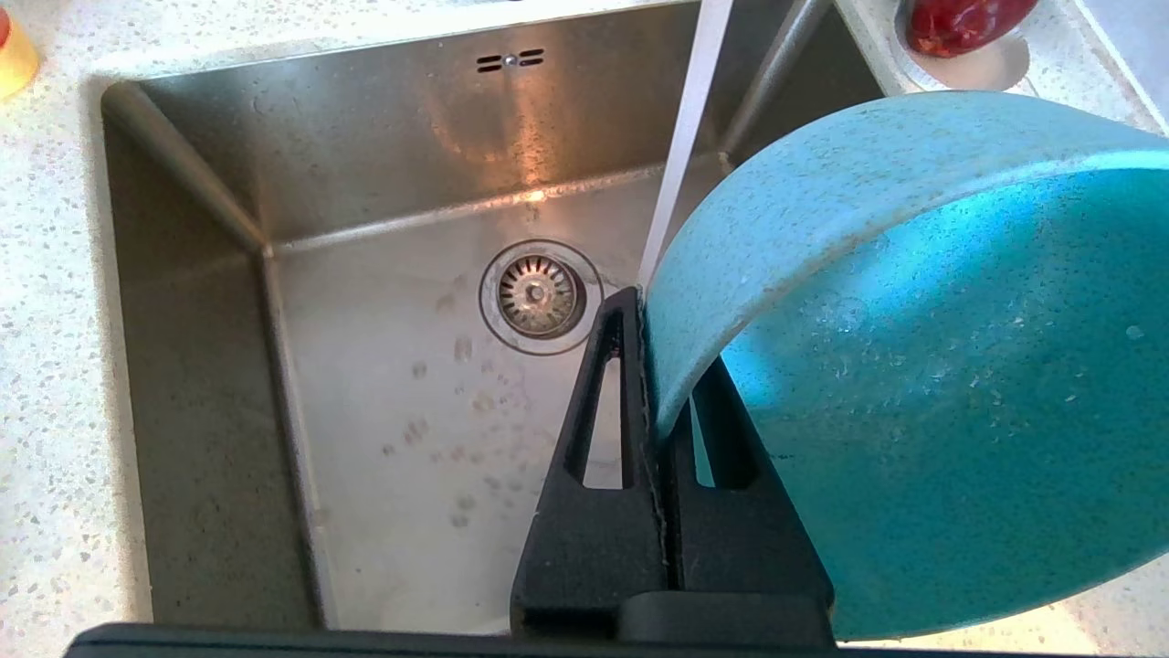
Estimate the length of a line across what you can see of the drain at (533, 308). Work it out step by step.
True size ~ 11.2 cm
Edges: (517, 348), (560, 243)
Size in the image = sqrt((560 - 517)**2 + (348 - 243)**2) = 113 px
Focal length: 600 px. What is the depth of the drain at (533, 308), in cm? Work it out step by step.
Depth = focal length * true size / size in the image = 600 * 11.2 / 113 = 59.5 cm
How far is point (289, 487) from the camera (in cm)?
46.4
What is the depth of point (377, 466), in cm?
49.4
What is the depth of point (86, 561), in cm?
26.1
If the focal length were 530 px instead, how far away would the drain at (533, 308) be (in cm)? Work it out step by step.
Depth = focal length * true size / size in the image = 530 * 11.2 / 113 = 52.5 cm
